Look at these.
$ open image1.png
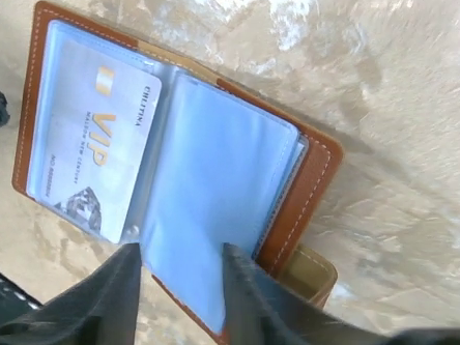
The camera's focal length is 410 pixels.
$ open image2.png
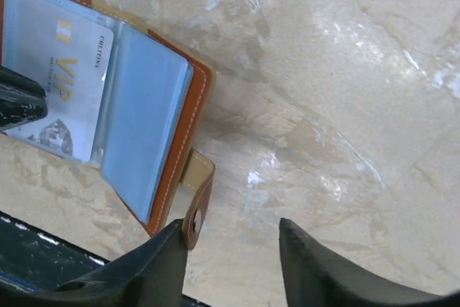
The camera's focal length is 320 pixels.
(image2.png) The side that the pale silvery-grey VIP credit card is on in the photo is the left.
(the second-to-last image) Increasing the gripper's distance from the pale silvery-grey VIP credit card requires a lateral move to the right.
